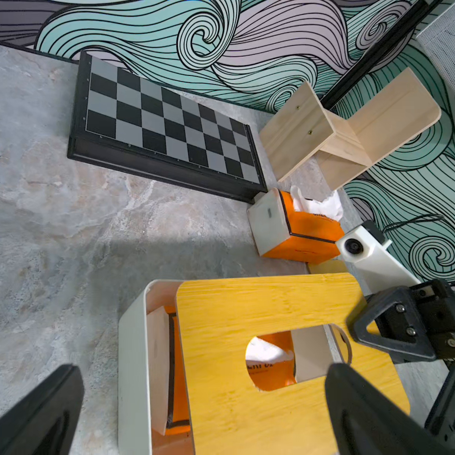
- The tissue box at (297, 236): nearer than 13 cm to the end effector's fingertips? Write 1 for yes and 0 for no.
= 0
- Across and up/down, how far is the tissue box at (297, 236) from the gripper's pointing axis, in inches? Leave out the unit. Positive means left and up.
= (-5.5, -3.5)
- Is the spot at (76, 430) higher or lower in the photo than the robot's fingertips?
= lower
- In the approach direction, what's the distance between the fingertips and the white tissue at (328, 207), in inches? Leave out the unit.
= 12.9
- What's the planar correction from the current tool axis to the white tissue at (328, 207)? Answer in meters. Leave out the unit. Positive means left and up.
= (-0.204, -0.067)
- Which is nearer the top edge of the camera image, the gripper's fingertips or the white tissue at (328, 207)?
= the white tissue at (328, 207)
